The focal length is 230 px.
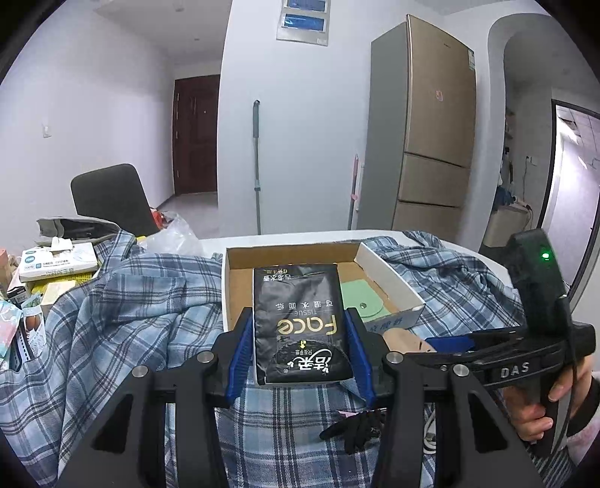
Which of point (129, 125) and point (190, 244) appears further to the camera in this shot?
point (129, 125)

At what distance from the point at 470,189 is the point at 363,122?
0.88m

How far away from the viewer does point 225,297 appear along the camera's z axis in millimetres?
245

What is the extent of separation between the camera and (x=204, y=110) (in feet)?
10.17

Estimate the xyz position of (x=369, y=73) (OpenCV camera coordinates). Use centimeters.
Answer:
(46.3, -119.6, 113.5)

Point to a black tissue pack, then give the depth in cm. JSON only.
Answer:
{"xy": [300, 323], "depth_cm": 10.7}

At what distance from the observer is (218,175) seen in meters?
1.30

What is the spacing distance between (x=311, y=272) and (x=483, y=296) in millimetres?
379

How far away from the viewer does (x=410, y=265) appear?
422 mm

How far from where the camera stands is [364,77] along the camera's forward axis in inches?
45.33

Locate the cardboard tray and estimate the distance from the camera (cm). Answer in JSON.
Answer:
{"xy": [390, 278], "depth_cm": 33.4}

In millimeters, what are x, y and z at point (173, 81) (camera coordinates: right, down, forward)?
(-2177, -2970, 2694)

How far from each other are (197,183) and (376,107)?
3.41m

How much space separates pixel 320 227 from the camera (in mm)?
1589

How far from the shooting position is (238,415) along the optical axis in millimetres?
163

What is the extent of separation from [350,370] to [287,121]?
142.7 centimetres

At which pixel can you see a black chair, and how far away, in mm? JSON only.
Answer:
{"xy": [109, 195], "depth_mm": 646}

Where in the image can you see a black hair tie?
[356,432]

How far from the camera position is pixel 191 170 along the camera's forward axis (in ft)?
11.60

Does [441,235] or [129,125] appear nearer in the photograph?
[441,235]

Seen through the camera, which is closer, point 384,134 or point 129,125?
point 384,134
